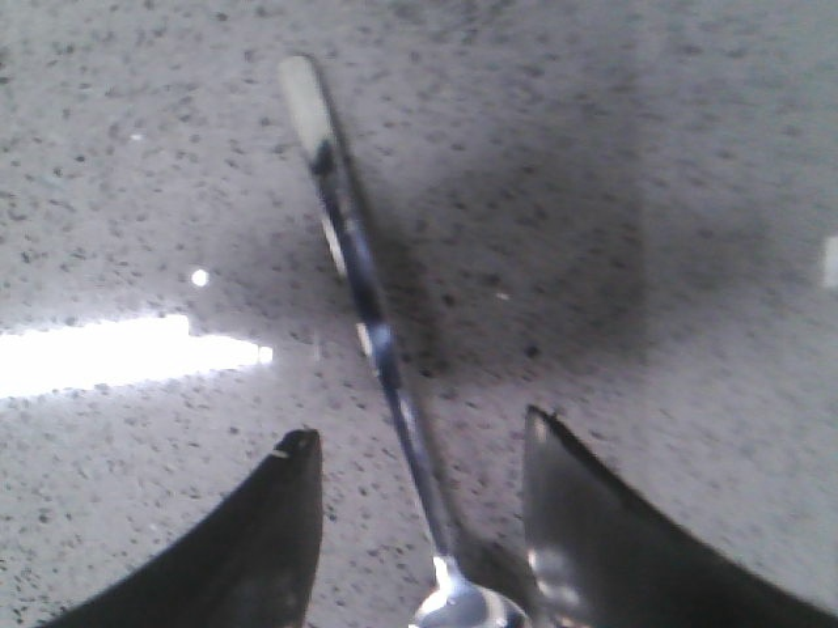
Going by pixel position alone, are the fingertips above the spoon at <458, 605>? Yes.
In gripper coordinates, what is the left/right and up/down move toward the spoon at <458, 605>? Right by 0.9 cm, then down by 7.9 cm.
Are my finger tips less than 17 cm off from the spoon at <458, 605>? Yes.
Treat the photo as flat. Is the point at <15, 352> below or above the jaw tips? Above.
